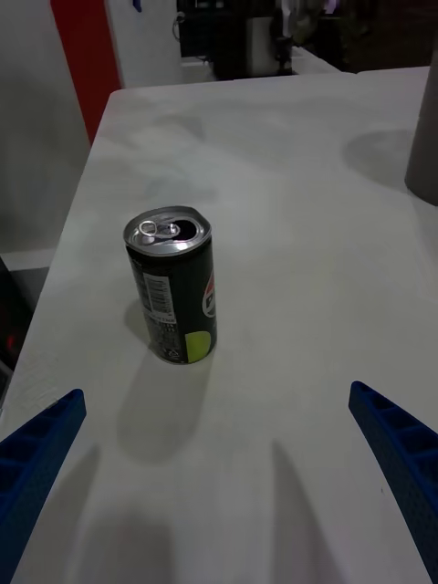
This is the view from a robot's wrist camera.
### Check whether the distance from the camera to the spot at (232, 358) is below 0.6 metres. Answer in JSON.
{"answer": true}

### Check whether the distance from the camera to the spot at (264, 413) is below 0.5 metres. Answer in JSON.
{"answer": true}

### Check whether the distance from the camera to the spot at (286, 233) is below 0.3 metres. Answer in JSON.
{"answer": false}

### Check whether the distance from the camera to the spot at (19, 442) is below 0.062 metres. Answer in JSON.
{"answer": false}

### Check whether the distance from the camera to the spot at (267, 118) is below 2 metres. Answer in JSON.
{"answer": true}

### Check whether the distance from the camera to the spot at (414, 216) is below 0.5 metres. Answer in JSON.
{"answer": true}

